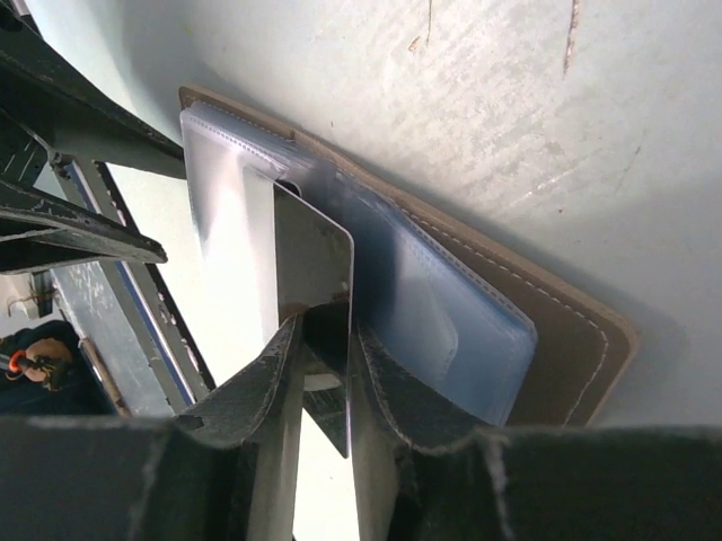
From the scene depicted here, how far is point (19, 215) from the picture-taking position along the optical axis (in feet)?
0.509

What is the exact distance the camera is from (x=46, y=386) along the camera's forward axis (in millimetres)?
999

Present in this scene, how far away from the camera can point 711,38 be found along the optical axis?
6.8 cm

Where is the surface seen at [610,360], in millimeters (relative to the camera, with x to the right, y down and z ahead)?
(46, 17, 93)

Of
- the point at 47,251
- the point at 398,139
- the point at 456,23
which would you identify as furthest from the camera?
the point at 47,251

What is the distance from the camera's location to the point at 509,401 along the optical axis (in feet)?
0.349

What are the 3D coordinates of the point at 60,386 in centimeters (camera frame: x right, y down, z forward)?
(-65.9, 25.4, 102.0)

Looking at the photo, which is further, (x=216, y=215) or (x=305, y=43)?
(x=216, y=215)

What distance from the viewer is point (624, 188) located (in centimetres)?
8.4

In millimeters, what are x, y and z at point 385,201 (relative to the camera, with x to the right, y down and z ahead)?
(6, -17, 122)

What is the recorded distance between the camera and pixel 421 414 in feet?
0.257

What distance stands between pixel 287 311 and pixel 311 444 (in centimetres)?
9.7

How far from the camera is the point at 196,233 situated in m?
0.189

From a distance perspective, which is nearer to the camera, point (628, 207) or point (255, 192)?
point (628, 207)

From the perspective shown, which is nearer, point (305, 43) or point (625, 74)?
point (625, 74)

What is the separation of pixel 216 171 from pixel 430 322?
0.297ft

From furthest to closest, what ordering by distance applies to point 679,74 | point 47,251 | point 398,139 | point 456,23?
1. point 47,251
2. point 398,139
3. point 456,23
4. point 679,74

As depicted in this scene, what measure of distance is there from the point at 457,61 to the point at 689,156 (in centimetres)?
4.4

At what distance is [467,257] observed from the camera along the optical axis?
110mm

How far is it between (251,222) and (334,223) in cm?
4.3

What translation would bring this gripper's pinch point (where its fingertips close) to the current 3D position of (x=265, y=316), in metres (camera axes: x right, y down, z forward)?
(-0.024, 0.000, 0.025)

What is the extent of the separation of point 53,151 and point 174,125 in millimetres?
60

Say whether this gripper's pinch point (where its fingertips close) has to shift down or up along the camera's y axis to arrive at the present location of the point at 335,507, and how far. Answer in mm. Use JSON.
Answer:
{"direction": "down", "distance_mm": 99}

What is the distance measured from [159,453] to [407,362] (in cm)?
9.7

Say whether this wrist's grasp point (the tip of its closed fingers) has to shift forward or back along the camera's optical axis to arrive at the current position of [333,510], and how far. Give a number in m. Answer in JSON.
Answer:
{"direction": "forward", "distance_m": 0.089}

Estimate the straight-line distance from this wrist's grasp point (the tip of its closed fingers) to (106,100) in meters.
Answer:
0.118

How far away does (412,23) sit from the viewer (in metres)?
0.100
